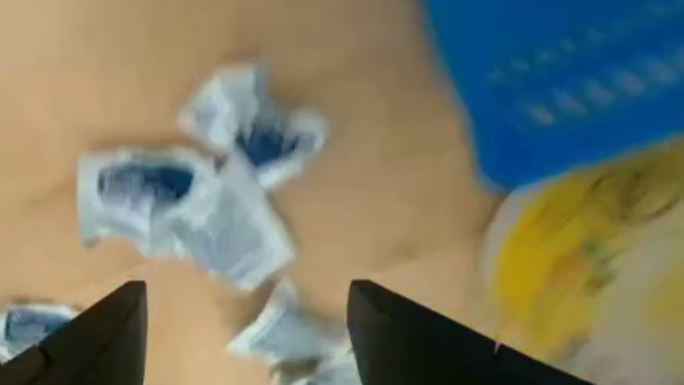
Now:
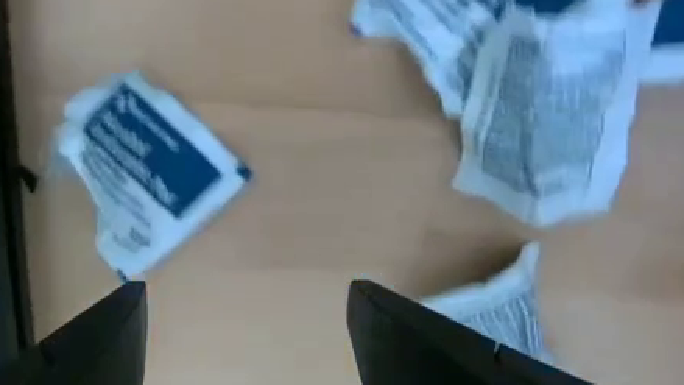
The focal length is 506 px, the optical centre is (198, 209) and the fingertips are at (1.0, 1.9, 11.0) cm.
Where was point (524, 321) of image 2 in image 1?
[289, 330]
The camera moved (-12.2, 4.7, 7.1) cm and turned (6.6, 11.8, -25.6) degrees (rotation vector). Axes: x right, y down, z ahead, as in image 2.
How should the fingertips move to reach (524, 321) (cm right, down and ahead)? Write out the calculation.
Same point in image 1: (289, 330)
Lens distortion: small
Corrected for the turn = (289, 330) rotated by (-6.6, -11.8, 25.6) degrees = (112, 397)
Shift in x = 112 - 524 = -412 px
Pixels from centre = 112 - 198 = -86 px
Depth = (focal length · move right - pixels from centre · move ahead) / shift = (506 · (-12.2) - (-86) · 7.1) / (-412) = (-6173.2 - (-610.6)) / (-412) = -5562.6 / (-412) = 13.5 cm
Right of the camera = (x - centre x) · depth / focal length = (524 - 198) · 13.5 / 506 = 8.7 cm
Down from the camera = (y - centre y) · depth / focal length = (321 - 209) · 13.5 / 506 = 3.0 cm
Offset = (right, down, depth) - fingertips = (8.7, 3.0, 13.5) - (1.0, 1.9, 11.0) = (7.7, 1.1, 2.5) cm
Would closing now pinch that exact spot? no
